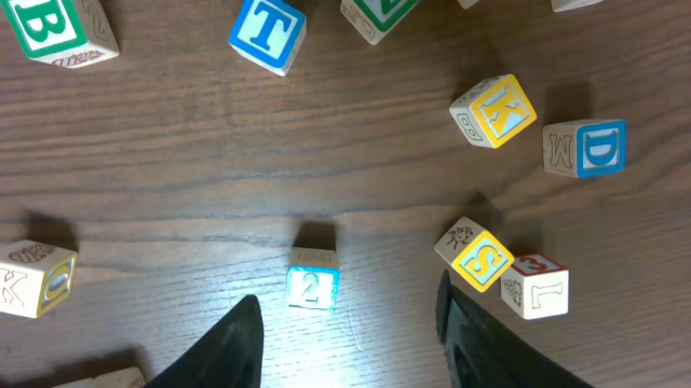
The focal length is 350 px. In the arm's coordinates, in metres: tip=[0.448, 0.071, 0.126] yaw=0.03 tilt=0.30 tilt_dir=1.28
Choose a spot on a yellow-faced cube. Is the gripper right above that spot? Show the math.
Yellow-faced cube: pixel (37, 264)
Going straight down, the gripper lands at: (323, 216)
Error right in the picture ~ -0.157 m
Error up in the picture ~ -0.019 m
Picture right, in the arm's axes = (cos(yaw), sin(yaw)) = (cos(0.03), sin(0.03)) = (1.000, 0.030)
Picture up, in the arm's axes = (-sin(yaw), cos(yaw)) = (-0.030, 1.000)
Move = error right * picture right + error up * picture up = -0.157 * (1.000, 0.030) + (-0.019) * (-0.030, 1.000) = (-0.156, -0.024) m
Goal = tip + move = (0.448, 0.071) + (-0.156, -0.024) = (0.292, 0.047) m
Distance to move = sqrt((-0.156)**2 + (-0.024)**2) = 0.158 m
Lined up (within 0.02 m)? 0.158 >= 0.02, so no
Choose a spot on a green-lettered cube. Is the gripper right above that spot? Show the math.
Green-lettered cube: pixel (61, 27)
Going straight down, the gripper lands at: (323, 216)
Error right in the picture ~ -0.123 m
Error up in the picture ~ 0.100 m
Picture right, in the arm's axes = (cos(yaw), sin(yaw)) = (cos(0.03), sin(0.03)) = (1.000, 0.030)
Picture up, in the arm's axes = (-sin(yaw), cos(yaw)) = (-0.030, 1.000)
Move = error right * picture right + error up * picture up = -0.123 * (1.000, 0.030) + 0.100 * (-0.030, 1.000) = (-0.126, 0.096) m
Goal = tip + move = (0.448, 0.071) + (-0.126, 0.096) = (0.322, 0.167) m
Distance to move = sqrt((-0.126)**2 + 0.096**2) = 0.158 m
Lined up (within 0.02 m)? 0.158 >= 0.02, so no
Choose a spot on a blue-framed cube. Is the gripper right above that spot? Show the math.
Blue-framed cube: pixel (584, 144)
Going straight down, the gripper lands at: (323, 216)
Error right in the picture ~ 0.148 m
Error up in the picture ~ 0.048 m
Picture right, in the arm's axes = (cos(yaw), sin(yaw)) = (cos(0.03), sin(0.03)) = (1.000, 0.030)
Picture up, in the arm's axes = (-sin(yaw), cos(yaw)) = (-0.030, 1.000)
Move = error right * picture right + error up * picture up = 0.148 * (1.000, 0.030) + 0.048 * (-0.030, 1.000) = (0.147, 0.052) m
Goal = tip + move = (0.448, 0.071) + (0.147, 0.052) = (0.595, 0.123) m
Distance to move = sqrt(0.147**2 + 0.052**2) = 0.156 m
Lined up (within 0.02 m)? 0.156 >= 0.02, so no
